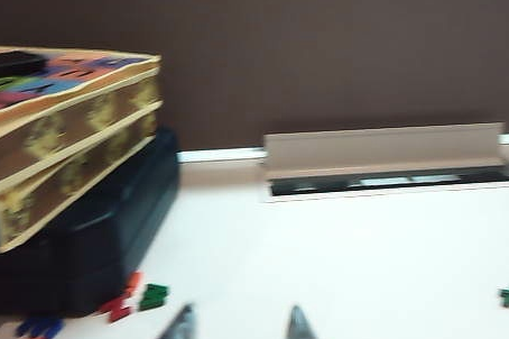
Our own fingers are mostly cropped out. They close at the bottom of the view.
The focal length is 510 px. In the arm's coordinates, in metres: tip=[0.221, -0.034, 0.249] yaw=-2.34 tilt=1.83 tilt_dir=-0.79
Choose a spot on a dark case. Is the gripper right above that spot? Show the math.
Dark case: at (92, 249)
Spot straight below the gripper: below the image
Gap right in the image ≈ -0.170 m
Gap up in the image ≈ 0.315 m
Image right, in the arm's axes = (cos(yaw), sin(yaw)) = (cos(-2.34), sin(-2.34)) = (-0.696, -0.718)
Image up, in the arm's axes = (-sin(yaw), cos(yaw)) = (0.718, -0.696)
Move = gap right * image right + gap up * image up = -0.170 * (-0.696, -0.718) + 0.315 * (0.718, -0.696) = (0.344, -0.097) m
New position = tip + move = (0.221, -0.034) + (0.344, -0.097) = (0.565, -0.131) m
Distance to move = sqrt(0.344^2 + (-0.097)^2) = 0.357 m
Lined up (within 0.02 m)? 0.357 >= 0.02, so no
